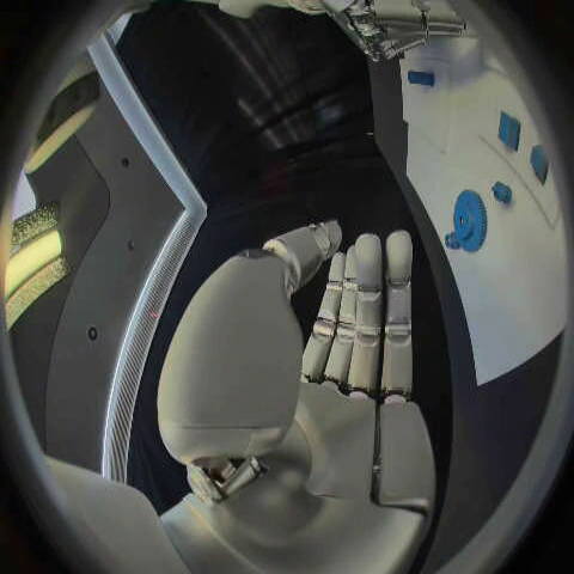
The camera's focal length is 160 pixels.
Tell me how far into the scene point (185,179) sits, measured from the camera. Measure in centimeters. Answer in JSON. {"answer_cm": 149.3}
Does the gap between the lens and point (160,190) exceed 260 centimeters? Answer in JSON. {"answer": false}
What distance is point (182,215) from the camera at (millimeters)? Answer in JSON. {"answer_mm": 1483}
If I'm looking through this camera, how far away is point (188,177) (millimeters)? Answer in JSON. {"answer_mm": 1515}
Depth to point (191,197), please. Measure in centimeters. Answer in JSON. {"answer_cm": 158.0}
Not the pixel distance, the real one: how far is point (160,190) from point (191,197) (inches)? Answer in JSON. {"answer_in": 15.5}
